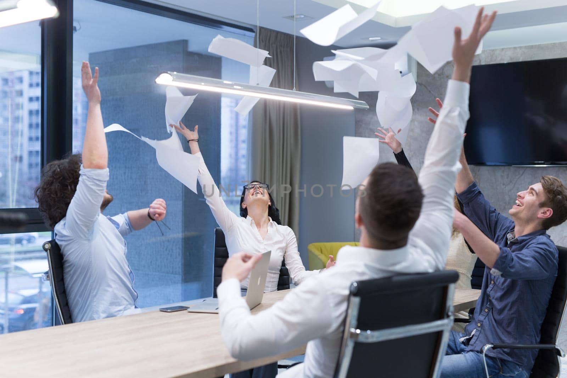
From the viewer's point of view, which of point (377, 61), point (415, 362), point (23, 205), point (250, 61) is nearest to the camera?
point (415, 362)

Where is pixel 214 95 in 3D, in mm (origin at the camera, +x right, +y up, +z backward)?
(-611, 834, -5309)

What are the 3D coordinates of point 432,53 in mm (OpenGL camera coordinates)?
(493, 450, -1977)

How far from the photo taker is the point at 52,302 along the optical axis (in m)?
4.16

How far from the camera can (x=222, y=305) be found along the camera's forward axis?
1550 millimetres

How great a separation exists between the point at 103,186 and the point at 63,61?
6.56 feet

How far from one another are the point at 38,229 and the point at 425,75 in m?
3.78

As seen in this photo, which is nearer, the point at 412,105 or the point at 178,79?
the point at 178,79

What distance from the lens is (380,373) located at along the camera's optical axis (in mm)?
1646

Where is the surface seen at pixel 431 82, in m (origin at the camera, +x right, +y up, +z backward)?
(1.43, 1.03, -5.76)

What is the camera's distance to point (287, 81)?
5734mm

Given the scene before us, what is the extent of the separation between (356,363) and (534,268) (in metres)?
1.19

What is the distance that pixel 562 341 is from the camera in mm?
5195

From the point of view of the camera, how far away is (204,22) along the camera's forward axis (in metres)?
5.15

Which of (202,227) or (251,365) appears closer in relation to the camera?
(251,365)

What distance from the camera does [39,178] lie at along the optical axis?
13.2 ft

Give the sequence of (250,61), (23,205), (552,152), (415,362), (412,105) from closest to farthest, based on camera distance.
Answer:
(415,362)
(250,61)
(23,205)
(552,152)
(412,105)

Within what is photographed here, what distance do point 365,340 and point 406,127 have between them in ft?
6.03

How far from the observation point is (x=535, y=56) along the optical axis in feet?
17.3

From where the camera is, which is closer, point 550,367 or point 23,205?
point 550,367

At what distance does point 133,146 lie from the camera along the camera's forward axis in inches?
187

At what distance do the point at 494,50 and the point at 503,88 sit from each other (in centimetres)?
53

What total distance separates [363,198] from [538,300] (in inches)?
55.4
